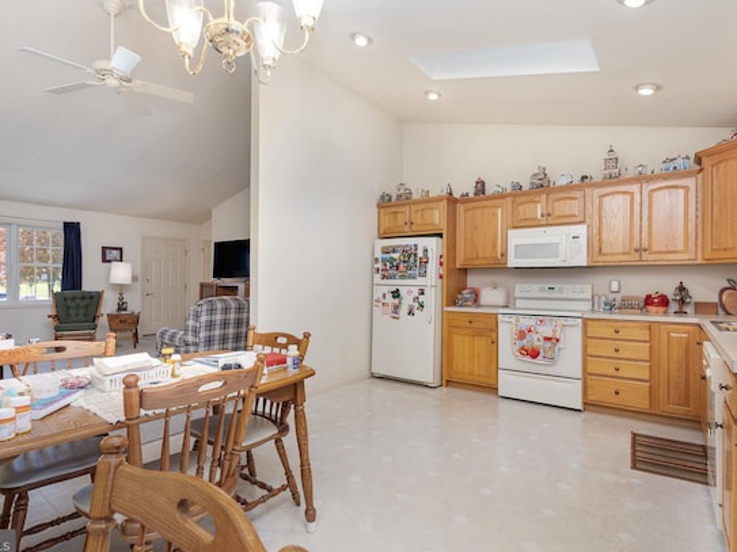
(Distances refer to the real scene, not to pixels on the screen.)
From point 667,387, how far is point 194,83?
17.0ft

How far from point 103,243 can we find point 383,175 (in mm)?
5047

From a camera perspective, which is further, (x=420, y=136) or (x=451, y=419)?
(x=420, y=136)

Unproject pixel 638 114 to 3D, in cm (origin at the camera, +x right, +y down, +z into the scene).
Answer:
(236, -142, 382)

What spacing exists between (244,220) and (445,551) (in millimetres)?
6605

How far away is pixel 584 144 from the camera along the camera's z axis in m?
4.38

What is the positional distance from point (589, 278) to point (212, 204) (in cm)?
615

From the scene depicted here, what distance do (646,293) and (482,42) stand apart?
2721 millimetres

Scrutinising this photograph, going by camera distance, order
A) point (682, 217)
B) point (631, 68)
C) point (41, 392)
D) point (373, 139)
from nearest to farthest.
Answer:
point (41, 392), point (631, 68), point (682, 217), point (373, 139)

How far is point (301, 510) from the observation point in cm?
213

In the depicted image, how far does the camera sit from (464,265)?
15.4 feet

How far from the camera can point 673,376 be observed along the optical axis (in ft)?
11.1

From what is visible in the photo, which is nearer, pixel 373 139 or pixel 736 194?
pixel 736 194

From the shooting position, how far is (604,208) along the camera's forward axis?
3.94m

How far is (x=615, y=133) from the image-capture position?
4.22 metres

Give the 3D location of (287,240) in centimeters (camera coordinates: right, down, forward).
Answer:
(-74, -32, 387)

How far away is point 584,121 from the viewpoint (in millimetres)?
4237

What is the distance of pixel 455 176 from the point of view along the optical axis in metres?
5.10

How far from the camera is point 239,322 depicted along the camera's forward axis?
397 cm

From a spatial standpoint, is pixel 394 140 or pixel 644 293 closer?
pixel 644 293

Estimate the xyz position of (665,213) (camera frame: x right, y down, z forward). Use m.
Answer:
(2.49, -0.53, 3.67)

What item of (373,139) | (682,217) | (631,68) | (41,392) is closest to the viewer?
(41,392)

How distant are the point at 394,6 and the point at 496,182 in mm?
2596
